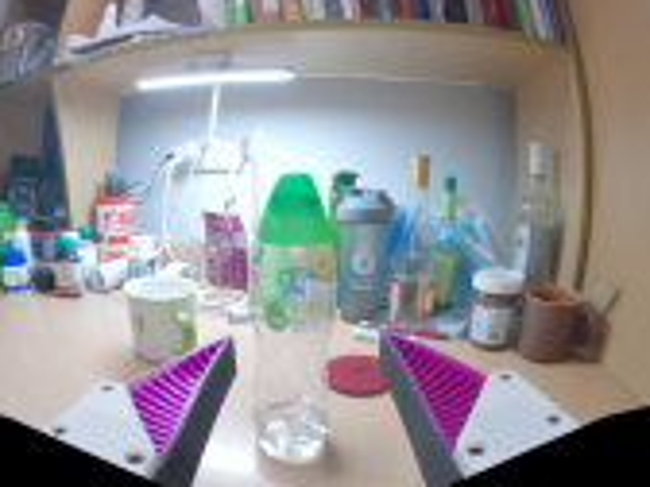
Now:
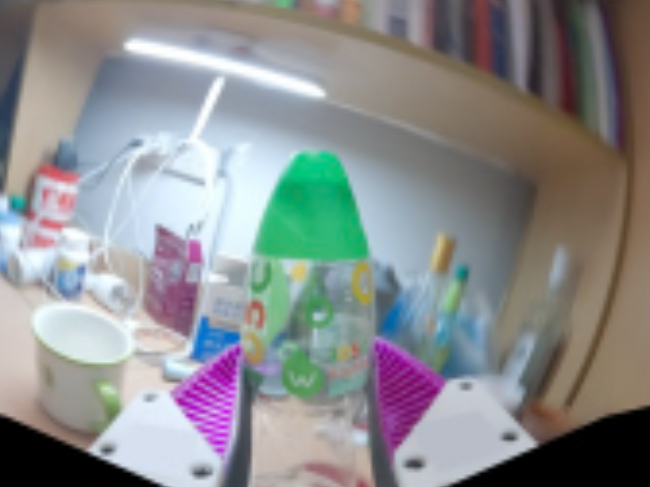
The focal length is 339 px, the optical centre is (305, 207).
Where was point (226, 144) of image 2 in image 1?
[242, 135]
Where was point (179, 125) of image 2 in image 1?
[199, 131]
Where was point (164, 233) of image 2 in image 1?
[210, 217]
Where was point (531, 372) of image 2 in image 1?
[534, 260]
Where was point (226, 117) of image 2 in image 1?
[236, 113]
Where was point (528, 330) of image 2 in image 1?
[520, 223]
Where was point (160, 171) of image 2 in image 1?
[193, 172]
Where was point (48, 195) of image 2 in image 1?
[109, 218]
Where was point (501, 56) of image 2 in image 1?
[422, 0]
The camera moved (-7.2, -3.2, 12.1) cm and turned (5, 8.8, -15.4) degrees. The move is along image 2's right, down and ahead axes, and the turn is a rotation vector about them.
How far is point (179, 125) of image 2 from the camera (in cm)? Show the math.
Same point in image 1: (199, 131)
Lens distortion: too large to triangulate
Depth by eye ≈ 71.1 cm
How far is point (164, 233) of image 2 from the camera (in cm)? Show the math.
Same point in image 1: (210, 217)
Lens distortion: too large to triangulate
Depth by eye ≈ 50.0 cm
